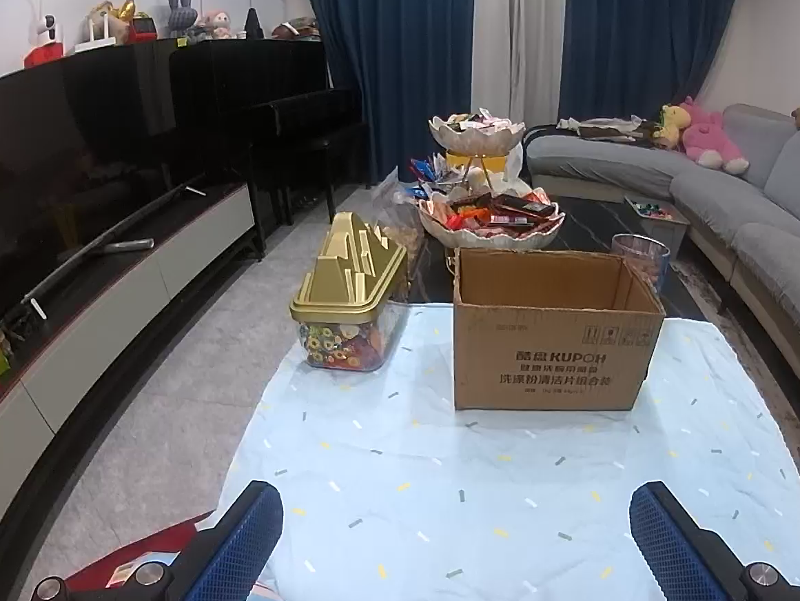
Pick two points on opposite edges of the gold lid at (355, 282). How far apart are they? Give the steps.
True span: about 10.5 cm
Edges: (315, 262), (387, 299)
Span in pixels = sqrt((387 - 315)^2 + (299 - 262)^2) = 81 px
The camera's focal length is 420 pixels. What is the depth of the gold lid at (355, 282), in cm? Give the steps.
Distance from the camera = focal length * true span / span in pixels = 420 * 10.5 / 81 = 54.4 cm
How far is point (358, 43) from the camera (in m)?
2.17
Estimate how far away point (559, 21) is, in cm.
202.1
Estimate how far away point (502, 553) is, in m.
0.37
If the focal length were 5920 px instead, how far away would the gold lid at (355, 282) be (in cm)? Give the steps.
Distance from the camera = focal length * true span / span in pixels = 5920 * 10.5 / 81 = 767.4 cm
